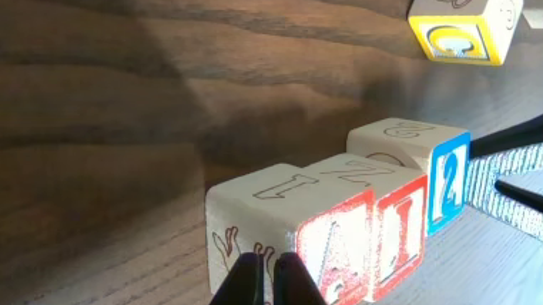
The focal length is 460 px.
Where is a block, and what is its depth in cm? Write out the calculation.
Location: (466, 6)
Endpoints: (411, 8), (520, 8)
Size in the image = 520 − 411 = 109 px
Physical size ≈ 4.1 cm
Distance = focal length × physical size / size in the image = 460 × 4.1 / 109 = 17.3 cm
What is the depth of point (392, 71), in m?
0.175
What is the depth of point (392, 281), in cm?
12.9
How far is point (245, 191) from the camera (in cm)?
11.1
